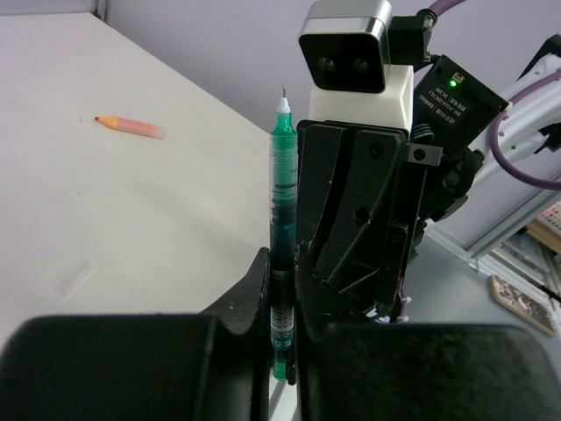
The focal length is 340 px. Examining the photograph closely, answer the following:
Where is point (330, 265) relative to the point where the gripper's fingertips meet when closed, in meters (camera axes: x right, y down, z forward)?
(0.024, 0.007, 0.018)

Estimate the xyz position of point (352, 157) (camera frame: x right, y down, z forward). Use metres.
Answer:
(0.034, -0.027, 0.171)

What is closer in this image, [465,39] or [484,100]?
[484,100]

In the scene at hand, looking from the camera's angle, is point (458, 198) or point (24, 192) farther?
point (24, 192)

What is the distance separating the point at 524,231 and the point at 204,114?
897 mm

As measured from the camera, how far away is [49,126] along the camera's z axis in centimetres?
47.7

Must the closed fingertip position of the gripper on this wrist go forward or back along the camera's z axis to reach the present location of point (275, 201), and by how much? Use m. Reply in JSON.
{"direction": "back", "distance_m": 0.033}

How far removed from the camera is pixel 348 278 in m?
0.188

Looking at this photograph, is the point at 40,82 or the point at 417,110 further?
the point at 40,82

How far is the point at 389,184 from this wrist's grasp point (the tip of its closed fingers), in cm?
6.8

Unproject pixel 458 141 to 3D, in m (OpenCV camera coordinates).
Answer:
(0.115, -0.047, 0.226)

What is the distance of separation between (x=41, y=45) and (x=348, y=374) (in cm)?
77.4

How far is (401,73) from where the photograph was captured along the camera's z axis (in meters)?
0.174

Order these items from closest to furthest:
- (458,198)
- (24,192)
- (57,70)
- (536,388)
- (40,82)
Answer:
(536,388), (458,198), (24,192), (40,82), (57,70)

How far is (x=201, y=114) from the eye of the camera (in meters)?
0.665

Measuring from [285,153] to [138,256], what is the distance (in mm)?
348

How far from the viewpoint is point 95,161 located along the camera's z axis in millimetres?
471

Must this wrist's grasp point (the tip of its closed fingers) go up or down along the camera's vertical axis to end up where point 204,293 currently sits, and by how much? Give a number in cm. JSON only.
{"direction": "down", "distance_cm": 7.8}

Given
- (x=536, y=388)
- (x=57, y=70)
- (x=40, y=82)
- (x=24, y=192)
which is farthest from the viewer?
(x=57, y=70)

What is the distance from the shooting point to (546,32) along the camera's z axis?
53.8 centimetres

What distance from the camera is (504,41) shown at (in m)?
0.560

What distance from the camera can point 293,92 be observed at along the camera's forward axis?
0.732 metres

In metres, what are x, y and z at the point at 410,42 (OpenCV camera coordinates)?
(0.058, -0.079, 0.158)

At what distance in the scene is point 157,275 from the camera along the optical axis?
15.61 inches

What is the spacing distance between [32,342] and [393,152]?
0.156m

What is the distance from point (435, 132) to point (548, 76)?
22.3 cm

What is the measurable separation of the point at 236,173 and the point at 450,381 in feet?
1.880
